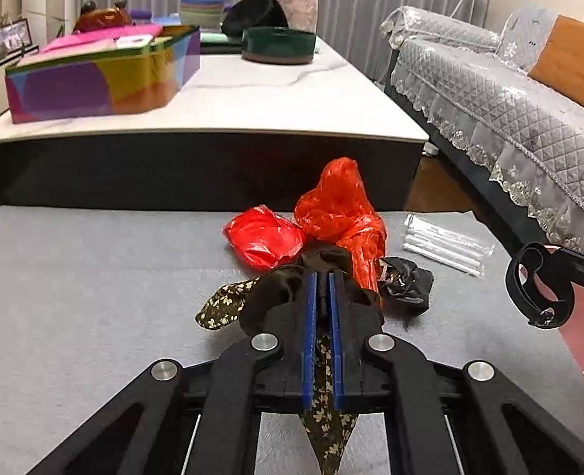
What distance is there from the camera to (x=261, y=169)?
0.328 meters

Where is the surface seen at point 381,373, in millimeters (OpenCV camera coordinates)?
(20, 33, 70)

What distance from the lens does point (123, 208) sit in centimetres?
34.4

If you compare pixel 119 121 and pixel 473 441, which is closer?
pixel 473 441

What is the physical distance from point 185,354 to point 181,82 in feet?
1.124

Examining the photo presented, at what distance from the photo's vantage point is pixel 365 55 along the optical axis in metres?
1.927

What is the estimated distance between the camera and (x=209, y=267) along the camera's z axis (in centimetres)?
29.7

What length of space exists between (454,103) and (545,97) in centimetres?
35.5

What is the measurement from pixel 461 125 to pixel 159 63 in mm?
1036

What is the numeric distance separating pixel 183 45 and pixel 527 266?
0.457 meters

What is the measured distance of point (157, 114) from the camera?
1.023 ft

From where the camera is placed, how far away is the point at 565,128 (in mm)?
539

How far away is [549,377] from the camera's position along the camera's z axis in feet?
0.684

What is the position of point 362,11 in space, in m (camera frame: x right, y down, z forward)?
(0.438, -1.482, 1.709)

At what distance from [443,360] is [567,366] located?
0.481 feet

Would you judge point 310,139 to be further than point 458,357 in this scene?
Yes

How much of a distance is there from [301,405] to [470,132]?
112.2 cm

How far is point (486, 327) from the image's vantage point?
0.259m

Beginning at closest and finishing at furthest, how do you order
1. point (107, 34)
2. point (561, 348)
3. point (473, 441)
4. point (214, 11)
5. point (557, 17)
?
point (473, 441)
point (561, 348)
point (107, 34)
point (214, 11)
point (557, 17)

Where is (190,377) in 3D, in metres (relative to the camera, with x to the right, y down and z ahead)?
(-0.025, 0.034, 0.071)

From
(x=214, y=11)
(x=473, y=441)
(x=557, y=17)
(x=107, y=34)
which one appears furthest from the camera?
(x=557, y=17)

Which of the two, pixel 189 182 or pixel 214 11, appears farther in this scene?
pixel 214 11

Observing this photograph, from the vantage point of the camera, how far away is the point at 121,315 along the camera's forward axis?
0.247 meters
